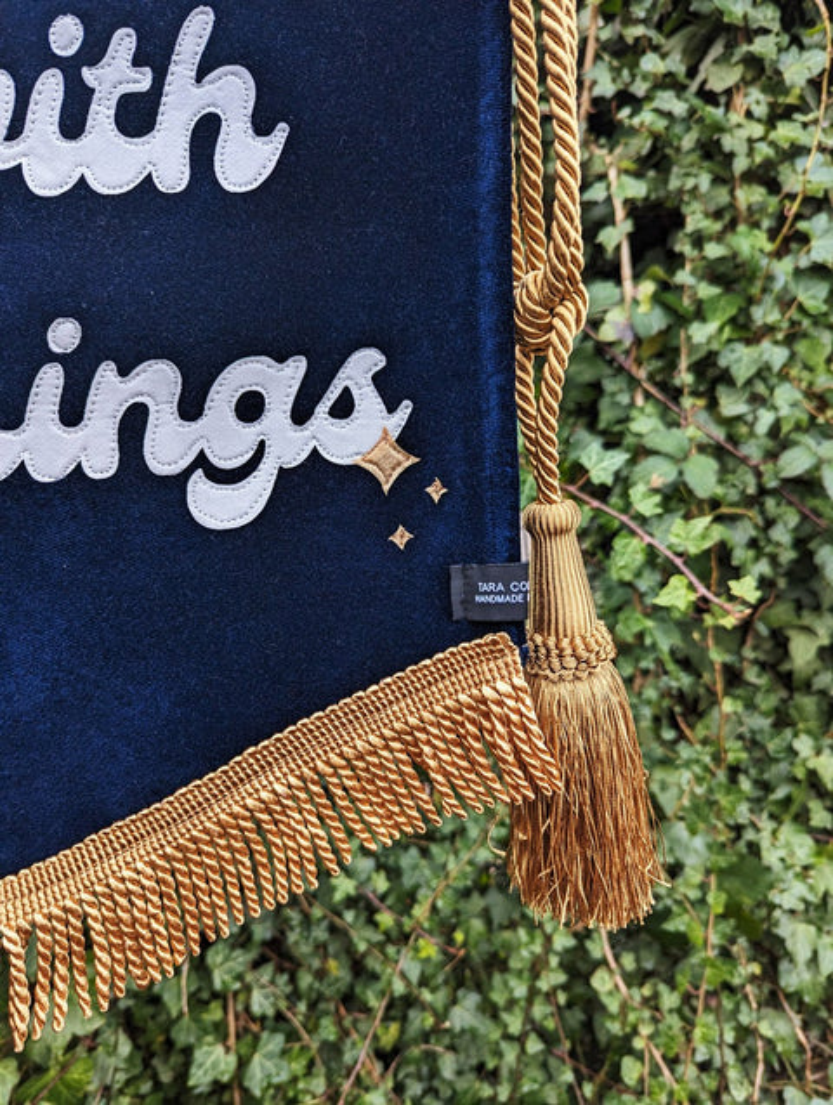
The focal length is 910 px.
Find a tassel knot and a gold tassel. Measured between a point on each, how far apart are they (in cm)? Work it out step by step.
Tassel knot: at (570, 654), depth ≈ 34.3 cm
Gold tassel: at (585, 745), depth ≈ 34.3 cm
Gap in the image plane ≈ 3.5 cm
Depth gap = 34.3 - 34.3 = 0.0 cm
Distance = √(gap in the image plane² + depth gap²) = √(3.5² + 0.0²) = 3.5 cm
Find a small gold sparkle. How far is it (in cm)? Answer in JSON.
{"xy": [387, 460], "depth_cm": 33.3}
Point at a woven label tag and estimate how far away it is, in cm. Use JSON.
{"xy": [490, 592], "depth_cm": 33.5}
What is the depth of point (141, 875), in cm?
34.0
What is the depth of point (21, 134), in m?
0.324
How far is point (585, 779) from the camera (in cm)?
34.6
